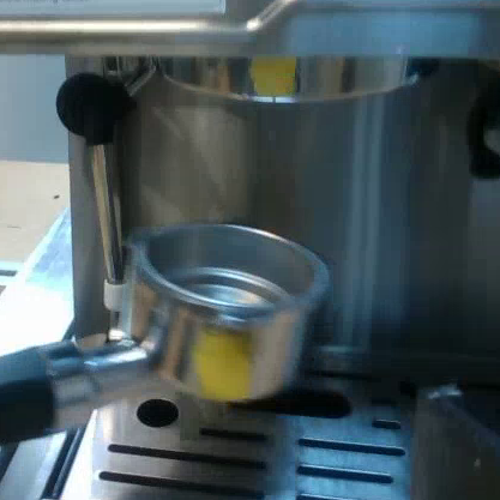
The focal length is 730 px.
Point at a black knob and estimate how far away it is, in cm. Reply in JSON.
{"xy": [91, 103], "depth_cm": 31.0}
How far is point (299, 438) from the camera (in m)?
0.309
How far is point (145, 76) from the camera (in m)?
0.307
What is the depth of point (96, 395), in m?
0.204
